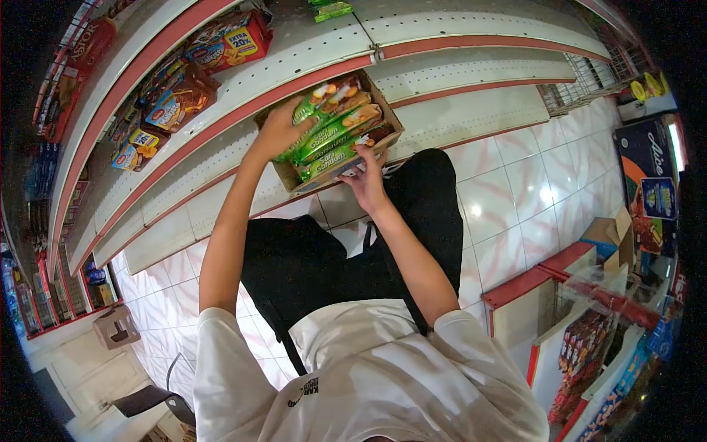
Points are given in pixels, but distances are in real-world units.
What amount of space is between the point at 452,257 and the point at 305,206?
2.238 ft

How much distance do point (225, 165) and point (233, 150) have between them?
0.049 m

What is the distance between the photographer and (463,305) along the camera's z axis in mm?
974

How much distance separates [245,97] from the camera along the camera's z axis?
28.7cm

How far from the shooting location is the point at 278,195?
85.1 centimetres

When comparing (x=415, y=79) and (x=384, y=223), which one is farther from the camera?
(x=415, y=79)

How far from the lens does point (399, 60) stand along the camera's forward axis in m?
0.470

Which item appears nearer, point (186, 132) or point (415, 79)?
point (186, 132)

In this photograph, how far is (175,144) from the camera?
31.1cm

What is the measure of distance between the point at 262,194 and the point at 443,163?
0.657 m

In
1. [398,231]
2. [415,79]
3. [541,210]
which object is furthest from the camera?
[541,210]

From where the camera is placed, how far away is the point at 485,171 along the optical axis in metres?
0.888

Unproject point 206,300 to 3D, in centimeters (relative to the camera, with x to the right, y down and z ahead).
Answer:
(-22.5, 12.4, 29.3)

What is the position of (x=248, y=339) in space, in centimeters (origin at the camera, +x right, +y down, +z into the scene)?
(-53.0, 62.6, 100.8)

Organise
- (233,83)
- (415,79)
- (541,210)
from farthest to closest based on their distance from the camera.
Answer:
(541,210) → (415,79) → (233,83)

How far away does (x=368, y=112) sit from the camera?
1.445 ft

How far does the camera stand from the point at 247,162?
31.8cm

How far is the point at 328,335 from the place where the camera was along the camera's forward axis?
430mm

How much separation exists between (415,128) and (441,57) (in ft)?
1.048

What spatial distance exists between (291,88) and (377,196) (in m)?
0.240

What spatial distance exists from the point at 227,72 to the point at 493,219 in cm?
110.3

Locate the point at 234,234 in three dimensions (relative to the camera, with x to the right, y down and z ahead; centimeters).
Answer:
(-16.9, 1.8, 30.8)
